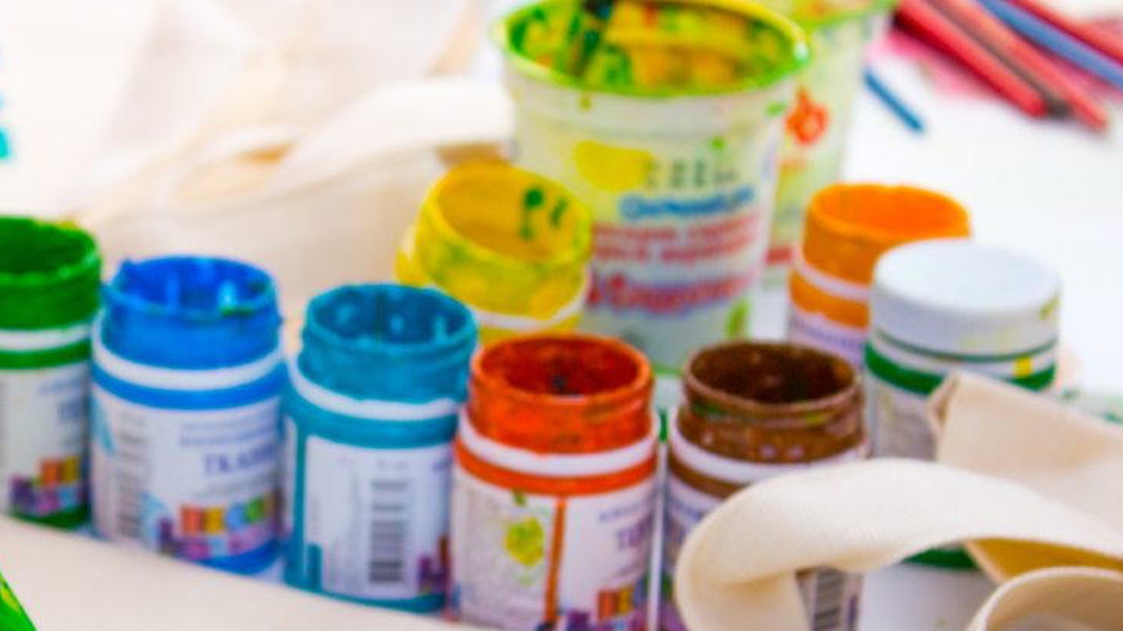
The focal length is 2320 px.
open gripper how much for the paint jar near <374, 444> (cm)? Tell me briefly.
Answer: Just about 3.1 centimetres.
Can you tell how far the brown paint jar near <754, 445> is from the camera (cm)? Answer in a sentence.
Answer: It's 40.7 centimetres away.
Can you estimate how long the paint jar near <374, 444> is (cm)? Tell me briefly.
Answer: Best guess, 5.8 centimetres.
